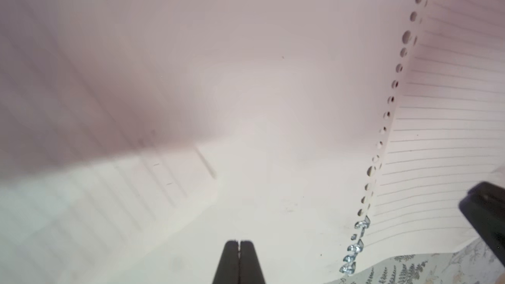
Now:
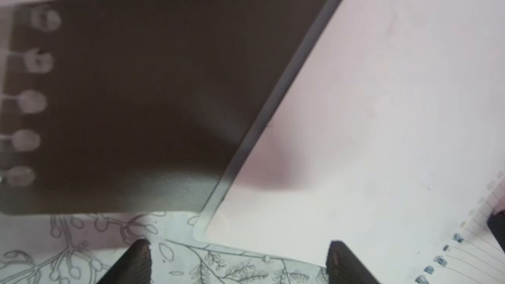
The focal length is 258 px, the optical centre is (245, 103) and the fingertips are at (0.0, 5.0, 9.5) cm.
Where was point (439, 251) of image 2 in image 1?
[348, 242]
